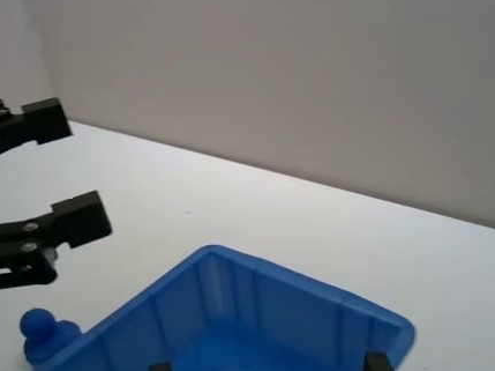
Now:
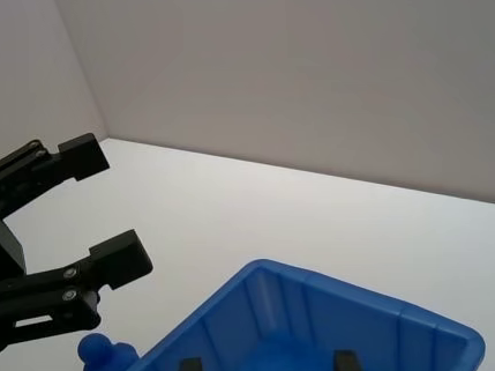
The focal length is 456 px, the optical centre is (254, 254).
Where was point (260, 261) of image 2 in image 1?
[212, 247]
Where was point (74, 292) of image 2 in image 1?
[34, 245]
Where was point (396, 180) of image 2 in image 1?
[344, 184]
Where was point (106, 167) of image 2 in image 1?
[69, 134]
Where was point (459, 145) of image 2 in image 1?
[405, 155]
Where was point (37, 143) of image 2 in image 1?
out of view
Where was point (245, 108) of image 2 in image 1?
[204, 100]
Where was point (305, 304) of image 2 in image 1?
[253, 290]
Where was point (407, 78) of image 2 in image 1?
[362, 87]
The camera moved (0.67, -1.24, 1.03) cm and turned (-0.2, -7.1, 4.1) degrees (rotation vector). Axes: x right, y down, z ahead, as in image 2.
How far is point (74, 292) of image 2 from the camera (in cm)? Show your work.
In image 1: (34, 245)
Lens distortion: small
Corrected for the turn = (34, 245) rotated by (0.2, 7.1, -4.1) degrees = (100, 257)
Shift in y = 257 − 292 = -35 px
Pixels from centre = 257 − 254 = 3 px
Depth = (focal length × move down − pixels from centre × move ahead) ÷ shift = (456 × (-1.24) − 3 × 1.03) ÷ (-35) = (-565.44 − 3.09) ÷ (-35) = -568.53 ÷ (-35) = 16.2 cm
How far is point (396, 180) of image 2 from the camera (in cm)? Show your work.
In image 1: (344, 184)
Lens distortion: small
Corrected for the turn = (344, 184) rotated by (0.2, 7.1, -4.1) degrees = (399, 172)
Shift in y = 172 − 180 = -8 px, too small to triangulate
Depth by eye ≈ 54.1 cm
